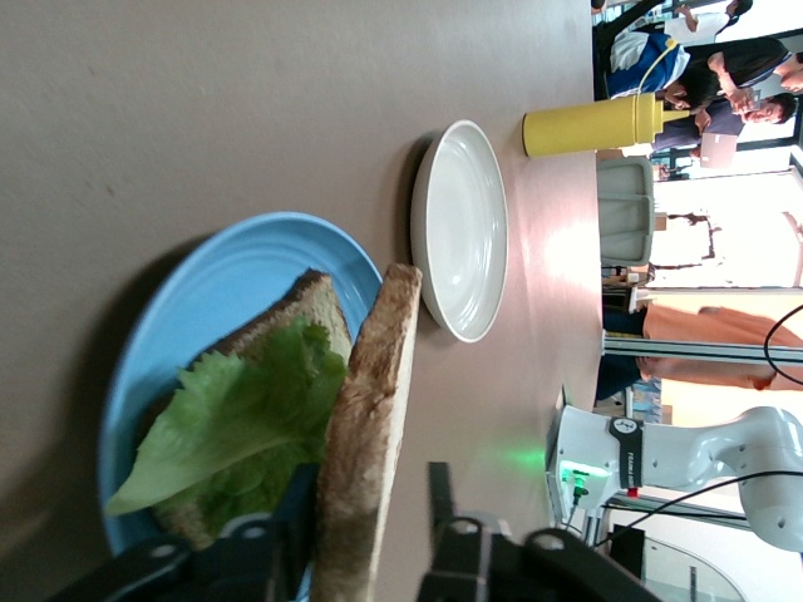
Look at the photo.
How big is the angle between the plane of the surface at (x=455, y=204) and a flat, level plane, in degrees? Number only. 3
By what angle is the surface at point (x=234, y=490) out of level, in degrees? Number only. 41
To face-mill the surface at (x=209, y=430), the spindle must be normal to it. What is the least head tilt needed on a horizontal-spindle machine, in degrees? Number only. 60
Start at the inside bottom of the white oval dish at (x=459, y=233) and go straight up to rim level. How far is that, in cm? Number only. 2.0
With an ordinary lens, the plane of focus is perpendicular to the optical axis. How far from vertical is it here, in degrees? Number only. 29
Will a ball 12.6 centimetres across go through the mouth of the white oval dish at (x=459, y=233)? Yes.
